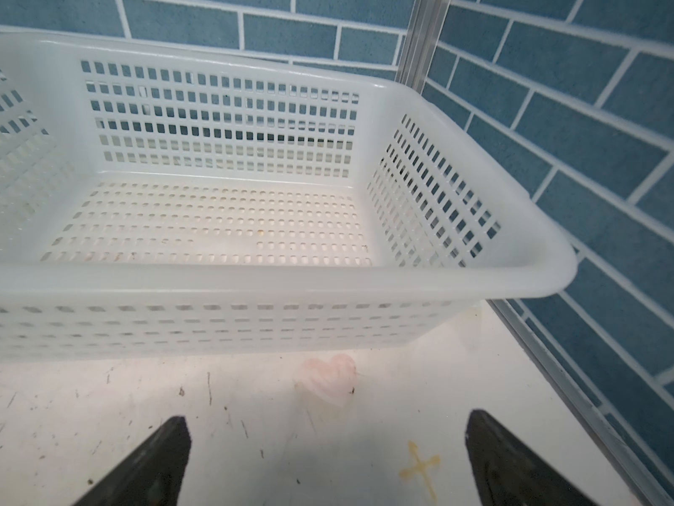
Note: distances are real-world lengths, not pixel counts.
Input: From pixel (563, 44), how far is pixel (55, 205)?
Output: That's roughly 0.455 metres.
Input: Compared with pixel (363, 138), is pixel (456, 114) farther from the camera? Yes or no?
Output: Yes
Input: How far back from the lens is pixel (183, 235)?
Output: Roughly 0.243 metres.
